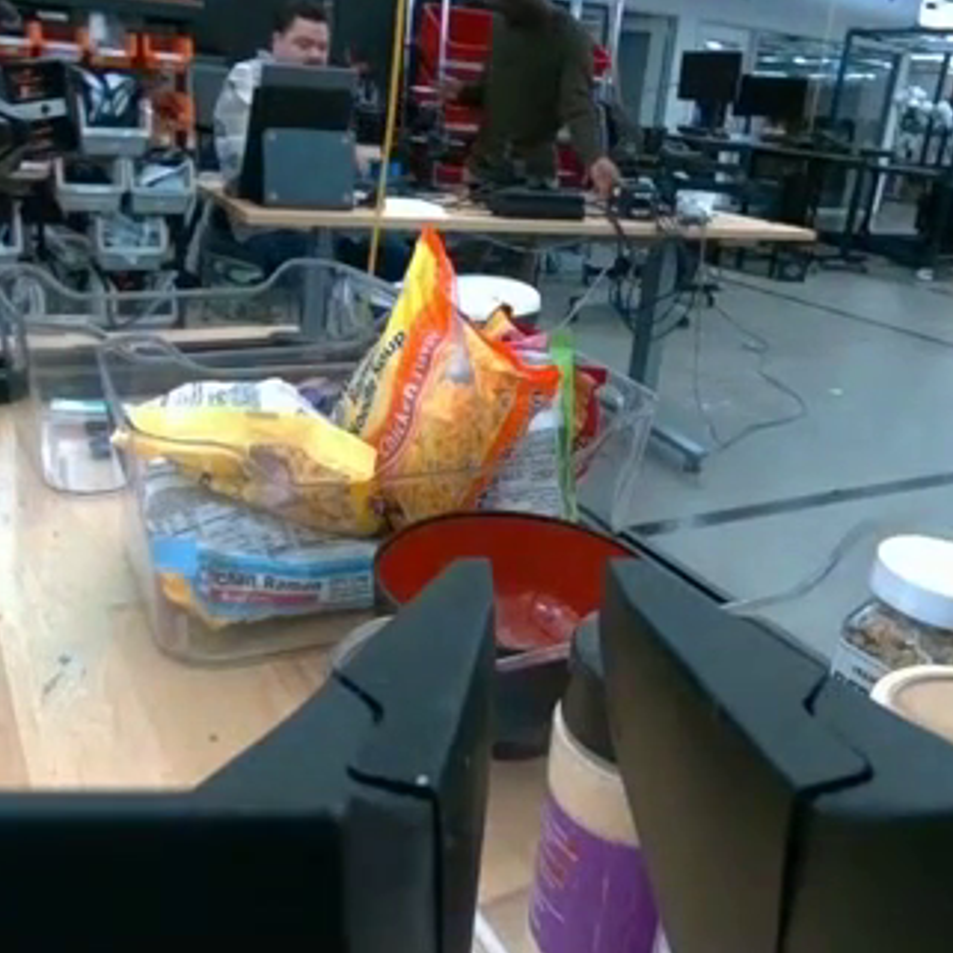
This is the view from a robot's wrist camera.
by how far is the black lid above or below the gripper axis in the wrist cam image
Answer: 91 millimetres down
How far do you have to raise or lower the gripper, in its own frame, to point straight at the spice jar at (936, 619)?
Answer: 101 millimetres down
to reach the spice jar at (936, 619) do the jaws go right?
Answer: yep
